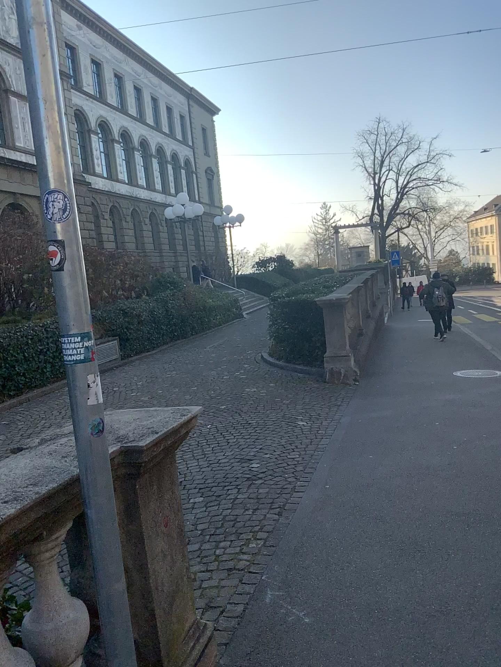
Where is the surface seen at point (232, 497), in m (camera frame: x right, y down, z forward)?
(-0.13, 1.31, 4.22)

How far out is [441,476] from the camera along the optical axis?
4.21m

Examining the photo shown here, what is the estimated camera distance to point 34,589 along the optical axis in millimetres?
1677

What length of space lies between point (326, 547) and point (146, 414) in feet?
5.65

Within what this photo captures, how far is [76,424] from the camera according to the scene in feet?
4.32

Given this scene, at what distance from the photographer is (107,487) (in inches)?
55.0

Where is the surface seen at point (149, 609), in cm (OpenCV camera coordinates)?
(-36, 102, 200)

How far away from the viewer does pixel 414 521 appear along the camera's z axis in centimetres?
351

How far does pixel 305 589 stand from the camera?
9.20 ft

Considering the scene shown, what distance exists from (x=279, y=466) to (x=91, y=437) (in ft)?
11.9

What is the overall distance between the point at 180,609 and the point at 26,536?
88 cm

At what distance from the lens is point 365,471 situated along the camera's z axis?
14.5 ft

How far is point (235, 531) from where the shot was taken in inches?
142

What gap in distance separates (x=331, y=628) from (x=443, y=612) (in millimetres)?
528

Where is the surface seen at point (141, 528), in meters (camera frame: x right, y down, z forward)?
(-0.38, 0.70, 1.92)

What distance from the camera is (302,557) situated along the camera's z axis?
124 inches
